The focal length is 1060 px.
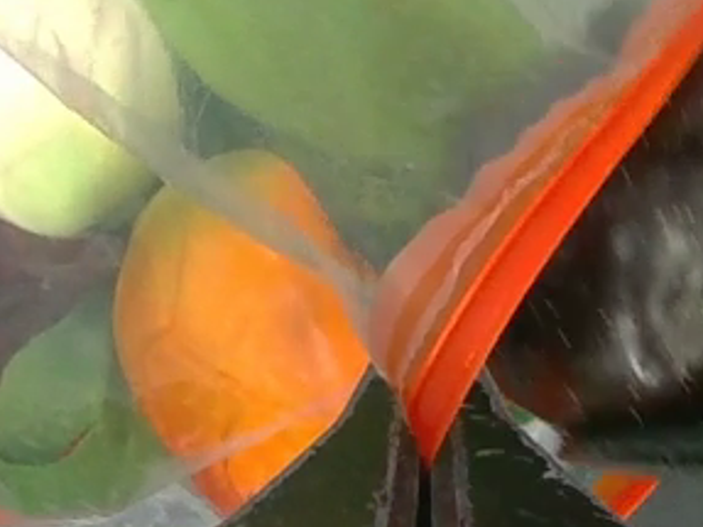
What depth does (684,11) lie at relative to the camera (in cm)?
15.6

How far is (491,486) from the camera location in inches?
3.58

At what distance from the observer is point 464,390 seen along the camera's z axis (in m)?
0.118

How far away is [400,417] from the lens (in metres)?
0.112

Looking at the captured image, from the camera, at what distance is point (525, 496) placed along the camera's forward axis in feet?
0.292

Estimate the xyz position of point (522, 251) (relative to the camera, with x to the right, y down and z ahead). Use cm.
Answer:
(2.1, -0.2, 12.7)

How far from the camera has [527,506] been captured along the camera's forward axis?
8.6 centimetres

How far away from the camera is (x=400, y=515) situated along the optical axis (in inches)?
3.50

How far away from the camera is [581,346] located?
15.4cm

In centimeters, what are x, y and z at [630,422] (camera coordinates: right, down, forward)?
(4.2, 2.4, 15.5)

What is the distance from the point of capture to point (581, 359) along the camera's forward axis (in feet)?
0.504
